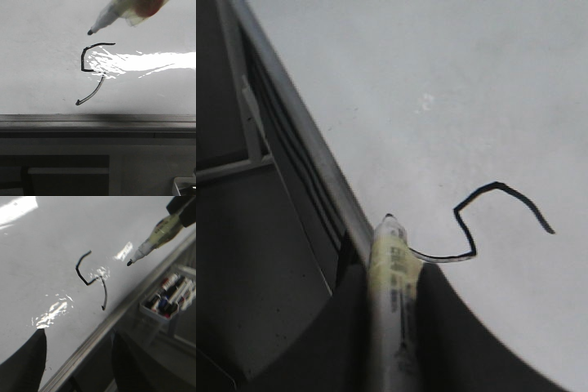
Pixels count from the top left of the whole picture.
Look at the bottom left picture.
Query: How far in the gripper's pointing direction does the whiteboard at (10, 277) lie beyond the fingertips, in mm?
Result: 171 millimetres
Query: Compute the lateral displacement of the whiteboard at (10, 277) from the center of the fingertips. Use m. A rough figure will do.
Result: 0.09 metres to the left
